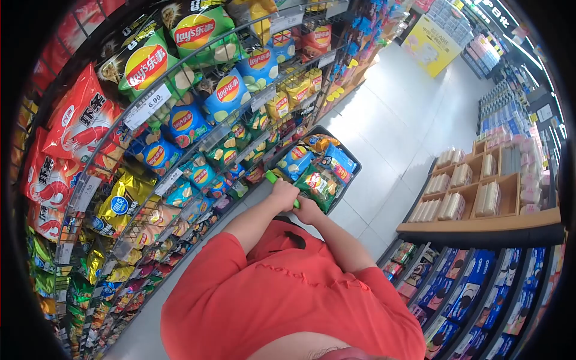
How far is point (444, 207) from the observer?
1.051 m

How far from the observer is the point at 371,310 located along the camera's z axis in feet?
0.718

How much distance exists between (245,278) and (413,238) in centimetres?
149.2

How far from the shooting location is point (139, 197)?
1.192ft

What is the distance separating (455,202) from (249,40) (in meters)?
1.563

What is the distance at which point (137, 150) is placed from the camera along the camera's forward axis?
0.349m

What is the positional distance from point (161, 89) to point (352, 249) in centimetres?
54.6

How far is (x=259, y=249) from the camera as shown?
18.65 inches

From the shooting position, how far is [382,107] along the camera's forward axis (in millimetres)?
1707

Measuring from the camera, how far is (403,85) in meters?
1.721

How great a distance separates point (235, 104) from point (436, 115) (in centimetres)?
258.5

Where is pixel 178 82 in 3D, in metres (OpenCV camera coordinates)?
(-0.199, -0.178, 0.242)

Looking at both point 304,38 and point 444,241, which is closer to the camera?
point 304,38

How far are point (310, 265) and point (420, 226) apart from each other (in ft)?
4.335

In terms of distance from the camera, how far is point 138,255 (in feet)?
2.011

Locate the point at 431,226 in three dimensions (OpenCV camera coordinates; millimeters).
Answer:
(1059, 330, 1078)

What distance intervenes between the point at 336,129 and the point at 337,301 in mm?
1612

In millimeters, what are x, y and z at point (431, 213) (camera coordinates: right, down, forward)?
(1139, 245, 1185)

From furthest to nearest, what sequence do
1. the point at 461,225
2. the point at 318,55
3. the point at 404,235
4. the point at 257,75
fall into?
the point at 404,235 > the point at 461,225 > the point at 318,55 > the point at 257,75

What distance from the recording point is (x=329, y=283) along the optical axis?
0.976ft

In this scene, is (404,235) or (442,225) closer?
(442,225)

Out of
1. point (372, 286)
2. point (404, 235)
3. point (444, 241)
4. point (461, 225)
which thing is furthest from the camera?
point (404, 235)

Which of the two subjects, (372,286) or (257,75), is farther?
(257,75)
